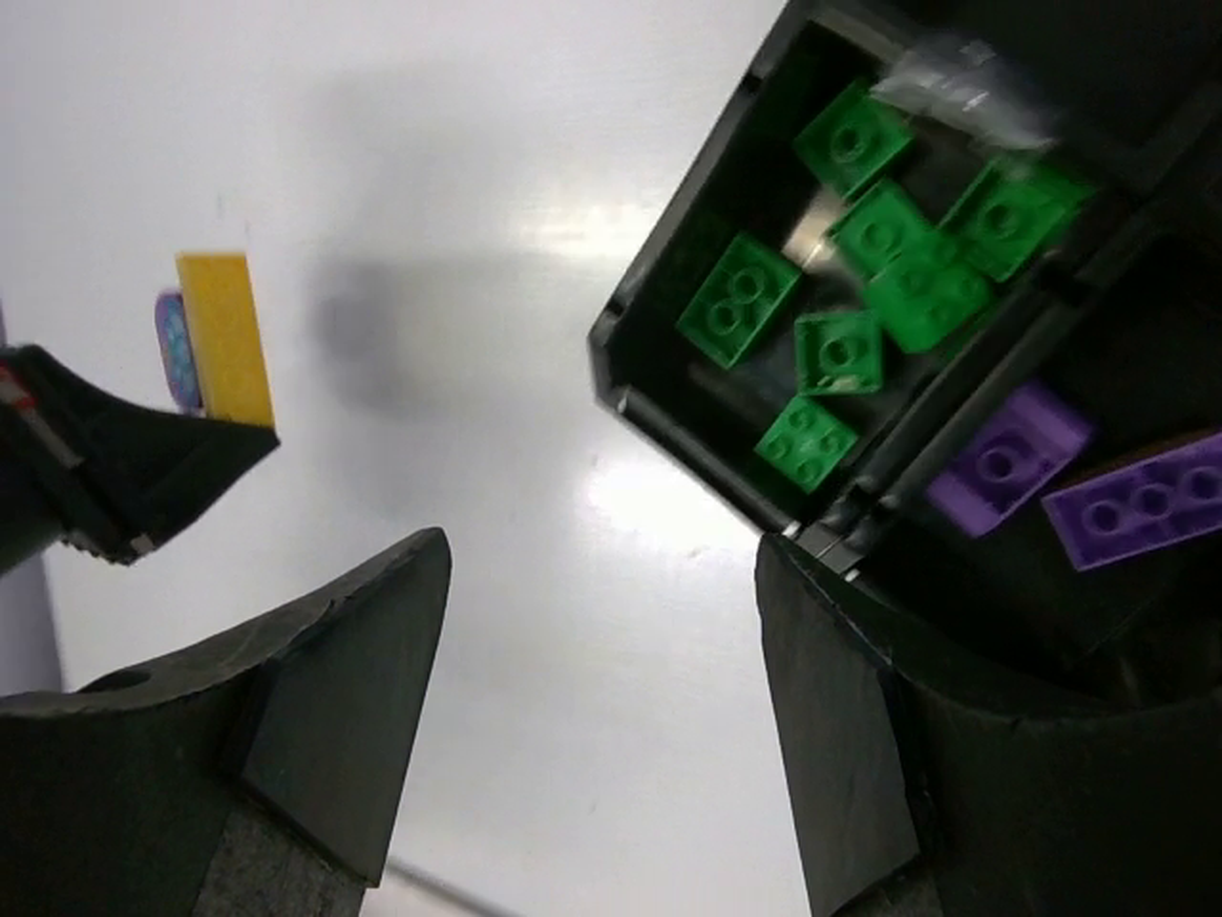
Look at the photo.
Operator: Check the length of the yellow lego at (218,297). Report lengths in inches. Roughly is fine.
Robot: 3 in
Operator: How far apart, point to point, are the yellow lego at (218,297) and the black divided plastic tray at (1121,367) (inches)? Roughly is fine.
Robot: 16 in
